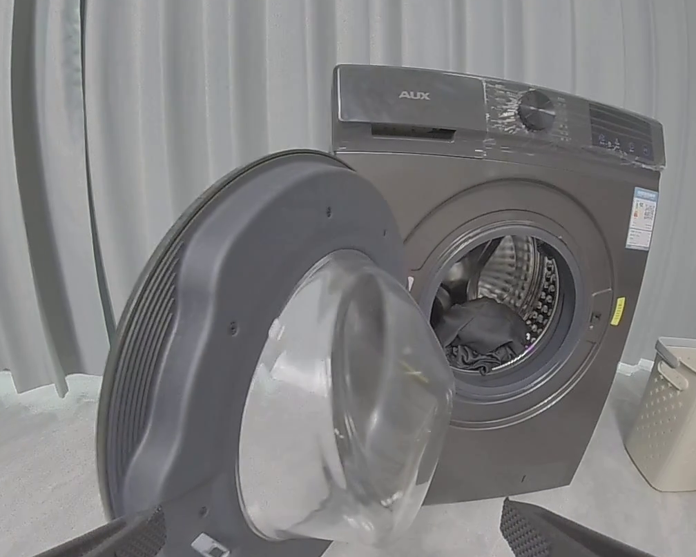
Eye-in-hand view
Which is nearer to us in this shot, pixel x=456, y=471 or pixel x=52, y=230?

Pixel x=456, y=471.

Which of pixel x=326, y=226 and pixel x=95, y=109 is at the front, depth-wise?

Pixel x=326, y=226.

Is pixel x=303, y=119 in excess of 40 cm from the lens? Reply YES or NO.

YES.

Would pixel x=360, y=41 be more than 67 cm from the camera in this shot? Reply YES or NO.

YES.

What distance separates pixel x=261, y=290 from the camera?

22.0 cm.

